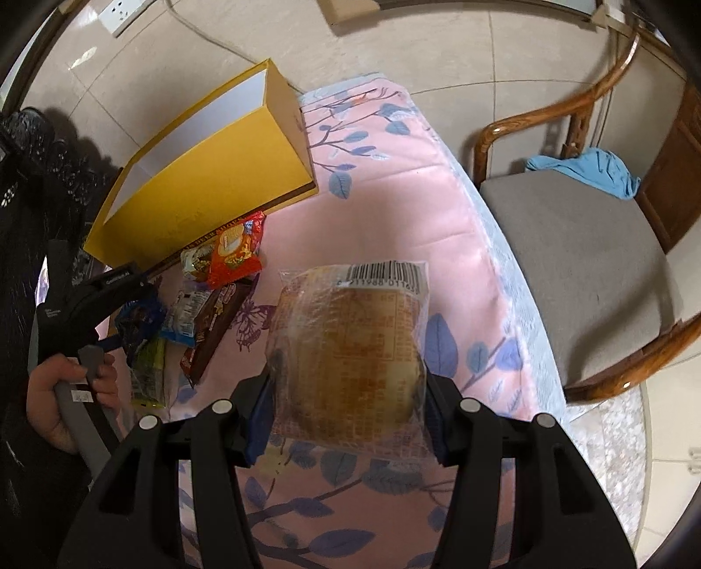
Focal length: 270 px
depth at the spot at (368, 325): 96 millimetres
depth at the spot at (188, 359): 227 millimetres
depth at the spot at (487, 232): 199 millimetres
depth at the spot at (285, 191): 268 millimetres
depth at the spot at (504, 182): 492 millimetres
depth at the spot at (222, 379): 222 millimetres
